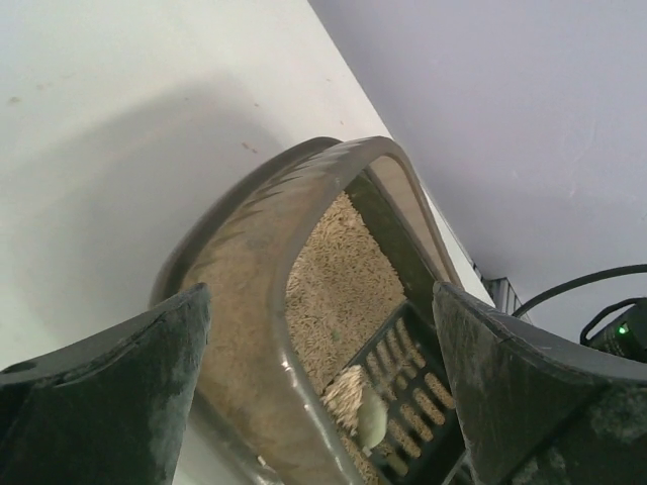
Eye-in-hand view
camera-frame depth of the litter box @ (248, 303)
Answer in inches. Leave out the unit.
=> 6.8
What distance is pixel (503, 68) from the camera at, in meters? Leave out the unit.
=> 0.531
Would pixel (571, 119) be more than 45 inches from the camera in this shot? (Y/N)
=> N.
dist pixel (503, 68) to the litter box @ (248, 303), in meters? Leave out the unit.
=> 0.524
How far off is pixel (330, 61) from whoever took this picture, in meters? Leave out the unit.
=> 0.493
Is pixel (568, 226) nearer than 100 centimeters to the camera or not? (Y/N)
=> Y.
